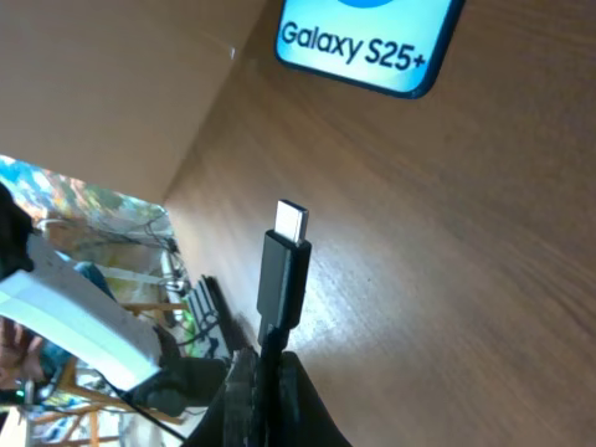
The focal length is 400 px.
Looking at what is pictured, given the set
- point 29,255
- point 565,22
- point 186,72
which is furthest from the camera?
point 186,72

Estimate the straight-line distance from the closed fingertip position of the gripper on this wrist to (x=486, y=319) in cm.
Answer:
30.4

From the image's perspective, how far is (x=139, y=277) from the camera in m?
2.547

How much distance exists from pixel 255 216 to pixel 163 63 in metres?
0.395

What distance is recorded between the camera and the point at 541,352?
31.1 cm

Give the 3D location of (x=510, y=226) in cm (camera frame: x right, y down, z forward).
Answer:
(18.1, 0.3, 35.2)

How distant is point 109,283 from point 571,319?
8.432 ft

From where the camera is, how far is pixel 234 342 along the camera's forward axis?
590 mm

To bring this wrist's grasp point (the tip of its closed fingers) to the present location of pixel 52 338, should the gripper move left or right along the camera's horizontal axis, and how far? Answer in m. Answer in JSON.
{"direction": "left", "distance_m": 0.220}

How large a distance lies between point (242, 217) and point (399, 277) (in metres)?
0.327

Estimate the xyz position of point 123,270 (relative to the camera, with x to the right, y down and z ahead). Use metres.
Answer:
(-1.117, 0.298, 2.512)

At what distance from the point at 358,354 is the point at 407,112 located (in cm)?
27.6

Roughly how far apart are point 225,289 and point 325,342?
0.795 ft

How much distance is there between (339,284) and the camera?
0.477 m

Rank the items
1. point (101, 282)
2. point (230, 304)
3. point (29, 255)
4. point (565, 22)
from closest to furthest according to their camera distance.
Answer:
point (29, 255) < point (565, 22) < point (230, 304) < point (101, 282)

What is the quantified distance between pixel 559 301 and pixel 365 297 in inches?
7.13

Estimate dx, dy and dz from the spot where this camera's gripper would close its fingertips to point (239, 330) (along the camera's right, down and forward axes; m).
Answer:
(-0.083, 0.126, 0.503)

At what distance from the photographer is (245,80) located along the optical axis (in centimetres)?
79.8

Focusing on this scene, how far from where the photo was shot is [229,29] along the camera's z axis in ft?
2.662

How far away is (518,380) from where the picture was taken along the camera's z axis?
1.041ft

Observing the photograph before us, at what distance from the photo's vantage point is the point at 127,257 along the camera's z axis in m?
2.533

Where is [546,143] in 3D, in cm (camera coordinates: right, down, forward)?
(20.8, -6.7, 34.8)

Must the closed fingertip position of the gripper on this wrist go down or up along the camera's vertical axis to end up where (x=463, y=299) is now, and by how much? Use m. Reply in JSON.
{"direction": "down", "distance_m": 0.033}

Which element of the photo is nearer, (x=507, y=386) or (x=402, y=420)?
(x=507, y=386)

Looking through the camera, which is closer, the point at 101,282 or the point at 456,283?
the point at 456,283

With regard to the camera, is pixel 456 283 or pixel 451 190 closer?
pixel 456 283

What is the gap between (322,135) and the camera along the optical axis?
573 mm
